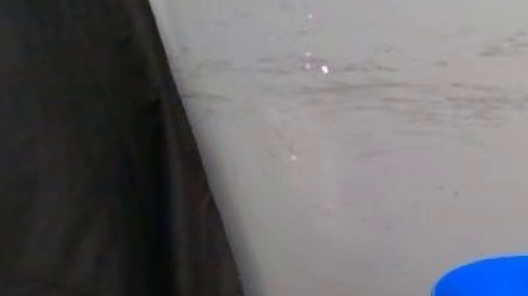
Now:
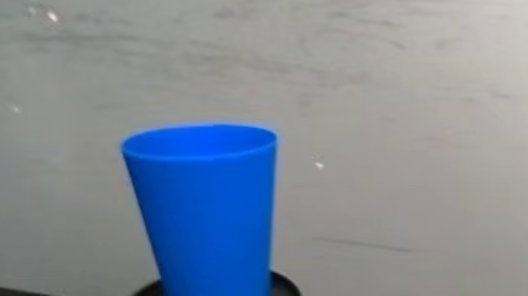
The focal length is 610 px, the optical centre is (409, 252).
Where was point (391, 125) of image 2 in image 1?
out of view
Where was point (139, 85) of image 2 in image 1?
[403, 131]
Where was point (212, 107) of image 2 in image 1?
[476, 151]
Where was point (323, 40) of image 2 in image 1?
out of view
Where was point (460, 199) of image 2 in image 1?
out of view
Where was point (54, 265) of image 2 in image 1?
out of view
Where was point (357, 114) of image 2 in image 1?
out of view
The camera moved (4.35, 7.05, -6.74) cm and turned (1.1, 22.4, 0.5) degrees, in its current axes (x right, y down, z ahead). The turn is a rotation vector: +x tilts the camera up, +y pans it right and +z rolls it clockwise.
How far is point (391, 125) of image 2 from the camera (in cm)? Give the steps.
Match in image 1: out of view, so can't triangulate
Depth ≈ 63.7 cm
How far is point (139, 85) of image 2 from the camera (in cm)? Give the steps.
Match in image 1: (403, 131)
Lens distortion: small
With the camera's turn undone = (403, 131) rotated by (-1.1, -22.4, -0.5) degrees = (150, 135)
Parallax in y = 135 - 85 = 50 px
Pixels from centre = 135 - 252 = -117 px
Depth = (focal length · move down - pixels from centre · move ahead) / parallax = (610 · 7.05 - (-117) · (-6.74)) / 50 = (4300.5 - 788.58) / 50 = 3511.92 / 50 = 70.2 cm
